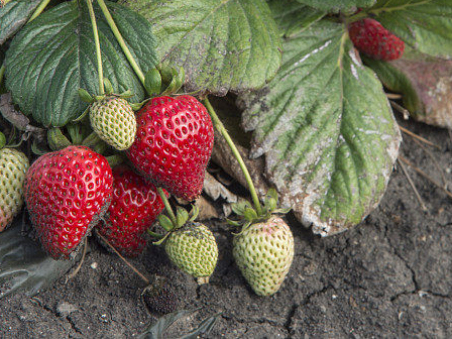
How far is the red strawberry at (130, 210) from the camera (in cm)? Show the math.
Edges: (143, 177), (111, 246)
Physical size ≈ 2.7 cm
Apparent size = √((143 − 111)² + (246 − 177)²) = 76 px
Focal length ≈ 2310 px
Depth = focal length × physical size ÷ apparent size = 2310 × 2.7 ÷ 76 = 82.1 cm
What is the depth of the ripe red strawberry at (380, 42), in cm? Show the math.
Edges: (350, 23), (397, 59)
Physical size ≈ 2.3 cm
Apparent size = √((397 − 350)² + (59 − 23)²) = 59 px
Depth = focal length × physical size ÷ apparent size = 2310 × 2.3 ÷ 59 = 90.1 cm
